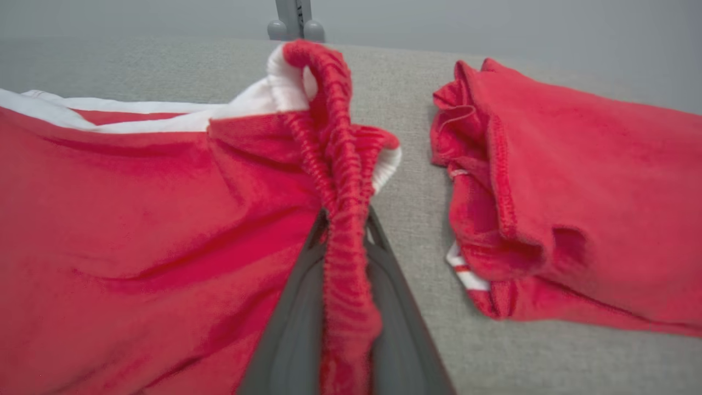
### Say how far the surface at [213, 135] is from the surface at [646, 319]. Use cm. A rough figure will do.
24 cm

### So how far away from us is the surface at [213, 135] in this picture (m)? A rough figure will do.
0.15 m

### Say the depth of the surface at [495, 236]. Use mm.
117 mm

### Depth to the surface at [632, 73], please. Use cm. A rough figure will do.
49 cm

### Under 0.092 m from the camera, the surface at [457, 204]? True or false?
false

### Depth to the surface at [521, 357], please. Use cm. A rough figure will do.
12 cm

